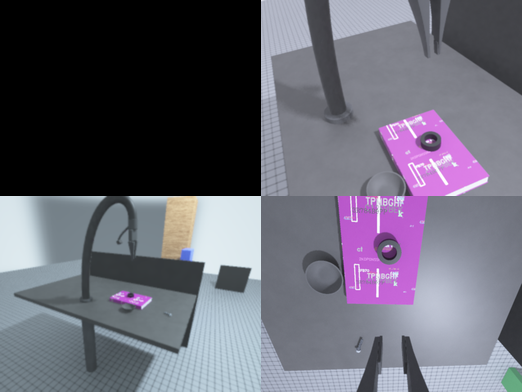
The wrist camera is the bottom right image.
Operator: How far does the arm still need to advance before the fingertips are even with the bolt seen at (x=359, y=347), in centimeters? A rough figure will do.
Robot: About 28 cm.
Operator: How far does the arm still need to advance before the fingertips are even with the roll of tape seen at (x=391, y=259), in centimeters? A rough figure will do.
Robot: About 25 cm.
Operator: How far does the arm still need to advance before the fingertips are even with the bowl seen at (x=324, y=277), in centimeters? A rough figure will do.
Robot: About 27 cm.
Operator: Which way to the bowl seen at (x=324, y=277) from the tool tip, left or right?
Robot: Left.
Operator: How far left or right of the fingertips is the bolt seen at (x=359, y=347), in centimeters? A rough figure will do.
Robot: Left 10 cm.
